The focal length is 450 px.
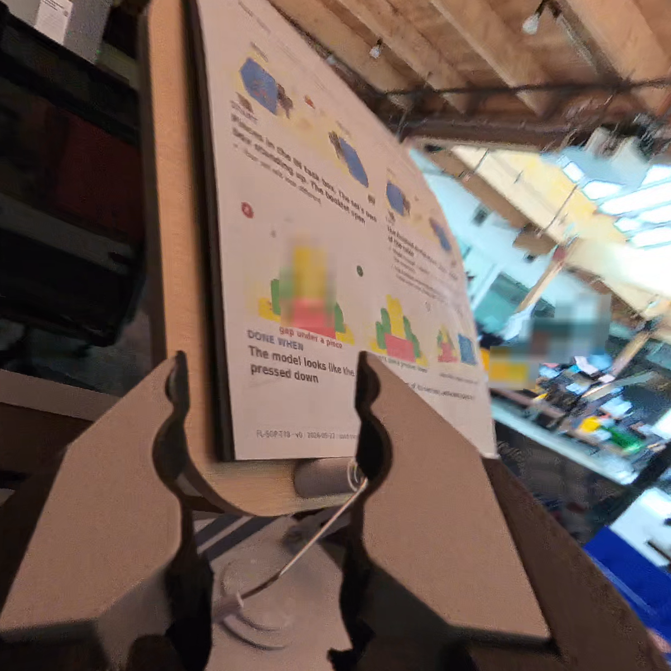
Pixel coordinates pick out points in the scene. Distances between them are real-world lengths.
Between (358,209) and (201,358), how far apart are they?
16.3 cm

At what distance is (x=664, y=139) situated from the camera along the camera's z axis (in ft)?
15.46

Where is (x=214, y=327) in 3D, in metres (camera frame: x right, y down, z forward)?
(-0.045, -0.002, 0.162)

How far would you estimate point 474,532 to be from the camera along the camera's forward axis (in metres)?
0.07

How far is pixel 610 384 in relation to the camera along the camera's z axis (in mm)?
3473

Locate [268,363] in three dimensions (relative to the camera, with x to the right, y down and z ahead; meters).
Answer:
(-0.028, 0.012, 0.178)

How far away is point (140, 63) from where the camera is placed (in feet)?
0.61

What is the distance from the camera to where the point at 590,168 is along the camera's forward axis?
15.493 feet

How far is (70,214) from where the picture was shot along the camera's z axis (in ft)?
3.75

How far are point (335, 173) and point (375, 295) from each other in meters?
0.07

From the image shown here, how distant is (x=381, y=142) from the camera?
37.0 cm

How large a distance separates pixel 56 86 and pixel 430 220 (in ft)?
3.29

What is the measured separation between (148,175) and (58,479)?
12.9 cm

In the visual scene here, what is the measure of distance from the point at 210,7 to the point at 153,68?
5.6 cm

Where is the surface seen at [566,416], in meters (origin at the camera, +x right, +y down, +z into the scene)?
(1.481, 0.569, 3.153)

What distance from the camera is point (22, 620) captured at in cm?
5.1

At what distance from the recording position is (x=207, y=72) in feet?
0.65
